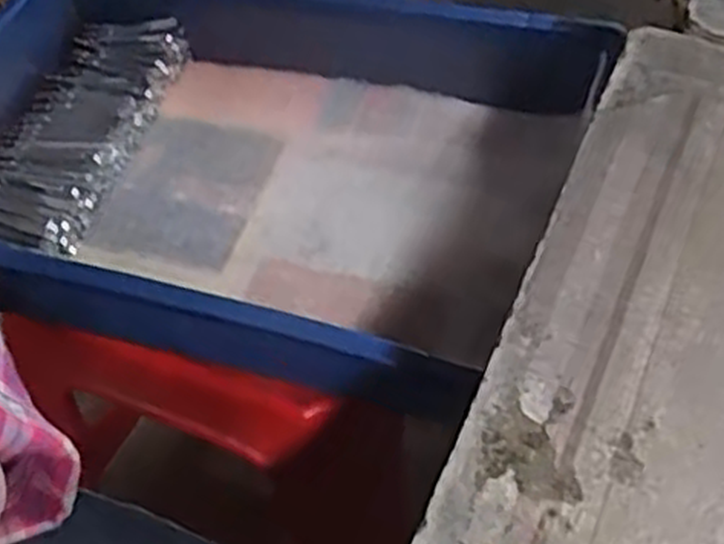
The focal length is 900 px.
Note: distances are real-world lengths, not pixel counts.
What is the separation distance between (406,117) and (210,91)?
15.1 centimetres

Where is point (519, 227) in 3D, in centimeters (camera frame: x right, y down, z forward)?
(9.8, -2.7, 56.6)

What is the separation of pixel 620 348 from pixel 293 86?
396 mm

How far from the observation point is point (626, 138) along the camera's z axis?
398mm

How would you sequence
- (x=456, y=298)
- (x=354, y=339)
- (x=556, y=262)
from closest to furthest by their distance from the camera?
(x=556, y=262), (x=354, y=339), (x=456, y=298)

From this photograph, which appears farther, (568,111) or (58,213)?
(568,111)

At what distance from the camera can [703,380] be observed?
0.321m

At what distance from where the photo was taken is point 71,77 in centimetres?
65.9

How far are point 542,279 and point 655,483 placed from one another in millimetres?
90

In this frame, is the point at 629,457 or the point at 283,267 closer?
the point at 629,457

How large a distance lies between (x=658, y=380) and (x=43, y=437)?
0.723 feet

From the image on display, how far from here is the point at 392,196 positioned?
1.962 feet

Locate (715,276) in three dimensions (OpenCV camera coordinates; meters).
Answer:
(0.136, 0.002, 0.352)

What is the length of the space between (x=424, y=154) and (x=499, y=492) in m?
0.362

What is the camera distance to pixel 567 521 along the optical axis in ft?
0.939

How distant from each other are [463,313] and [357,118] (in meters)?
0.188

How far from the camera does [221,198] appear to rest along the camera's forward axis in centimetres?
60.1

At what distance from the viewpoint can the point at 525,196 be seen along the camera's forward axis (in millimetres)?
581

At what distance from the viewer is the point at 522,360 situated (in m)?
0.325

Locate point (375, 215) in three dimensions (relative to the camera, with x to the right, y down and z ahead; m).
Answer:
(0.009, -0.036, 0.587)

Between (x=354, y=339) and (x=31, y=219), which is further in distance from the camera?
(x=31, y=219)

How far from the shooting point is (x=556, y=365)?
1.061 ft

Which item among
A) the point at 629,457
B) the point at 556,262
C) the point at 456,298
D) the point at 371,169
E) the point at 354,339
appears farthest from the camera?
the point at 371,169
